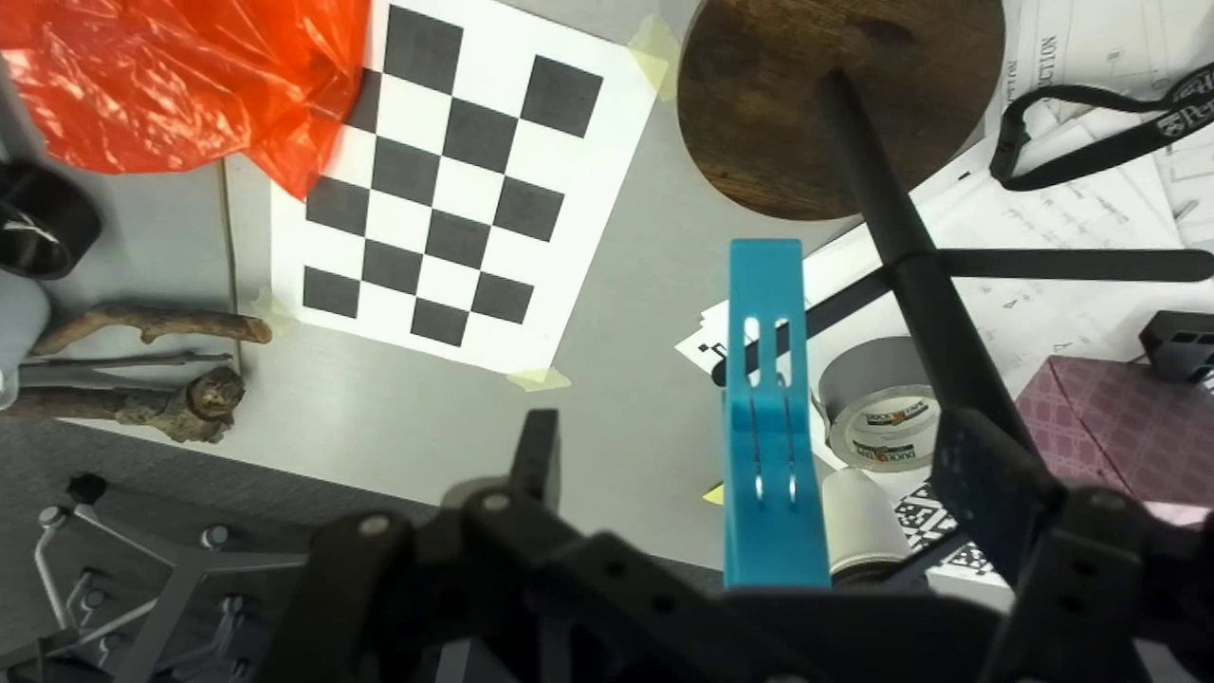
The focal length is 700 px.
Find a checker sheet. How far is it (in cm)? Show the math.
Pixel: (465, 191)
Edges: (341, 137), (600, 238)
Span in the image = √((600 - 341)² + (238 - 137)²) = 278 px
Physical span ≈ 17.4 cm
Depth = focal length · physical span / span in the image = 700 · 17.4 / 278 = 43.8 cm
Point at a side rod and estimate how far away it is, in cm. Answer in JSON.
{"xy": [847, 303], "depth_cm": 25.3}
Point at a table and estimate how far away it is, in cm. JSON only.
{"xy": [654, 333], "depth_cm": 52.5}
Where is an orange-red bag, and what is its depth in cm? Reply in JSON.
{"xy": [191, 86], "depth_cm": 39.0}
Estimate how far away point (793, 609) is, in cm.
9.3
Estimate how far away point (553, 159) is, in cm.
43.1
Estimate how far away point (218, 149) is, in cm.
41.6
